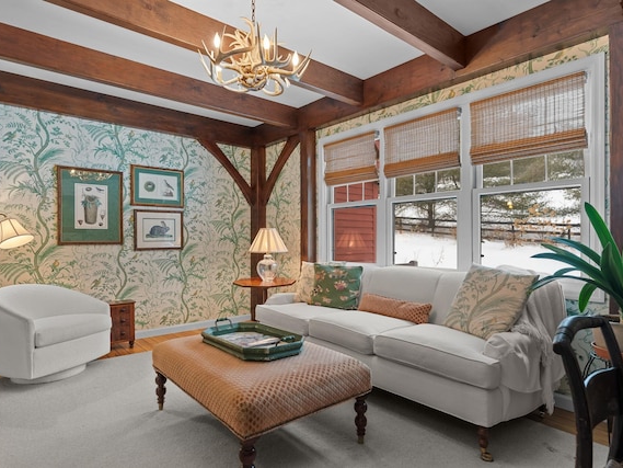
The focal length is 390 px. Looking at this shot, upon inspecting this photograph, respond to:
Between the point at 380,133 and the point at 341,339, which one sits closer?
the point at 341,339

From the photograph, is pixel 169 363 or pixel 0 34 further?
pixel 0 34

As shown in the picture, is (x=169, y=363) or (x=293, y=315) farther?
(x=293, y=315)

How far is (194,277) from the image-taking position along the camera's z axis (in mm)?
4857

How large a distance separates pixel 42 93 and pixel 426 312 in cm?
393

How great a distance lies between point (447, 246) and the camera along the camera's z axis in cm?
347

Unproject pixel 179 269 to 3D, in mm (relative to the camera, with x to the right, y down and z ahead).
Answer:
(-1618, 428, 4723)

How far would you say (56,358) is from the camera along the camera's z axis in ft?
9.75

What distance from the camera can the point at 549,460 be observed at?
78.9 inches

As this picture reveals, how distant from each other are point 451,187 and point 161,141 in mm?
3267

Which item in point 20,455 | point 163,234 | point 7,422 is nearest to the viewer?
point 20,455

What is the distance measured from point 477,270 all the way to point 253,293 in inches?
128

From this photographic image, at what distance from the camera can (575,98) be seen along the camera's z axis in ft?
8.68

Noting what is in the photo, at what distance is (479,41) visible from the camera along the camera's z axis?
3010 millimetres

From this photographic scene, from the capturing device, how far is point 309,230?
14.9ft

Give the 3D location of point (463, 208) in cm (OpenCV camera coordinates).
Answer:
(126, -21, 328)

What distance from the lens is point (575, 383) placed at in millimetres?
885

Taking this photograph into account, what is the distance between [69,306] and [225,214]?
217 cm

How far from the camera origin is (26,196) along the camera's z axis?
12.1ft

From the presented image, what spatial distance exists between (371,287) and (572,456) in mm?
1799

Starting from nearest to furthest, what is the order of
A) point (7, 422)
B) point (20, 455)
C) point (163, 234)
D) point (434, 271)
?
1. point (20, 455)
2. point (7, 422)
3. point (434, 271)
4. point (163, 234)

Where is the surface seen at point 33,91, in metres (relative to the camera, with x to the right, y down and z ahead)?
(-2.57, -1.32, 3.54)

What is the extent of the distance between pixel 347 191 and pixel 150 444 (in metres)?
3.13
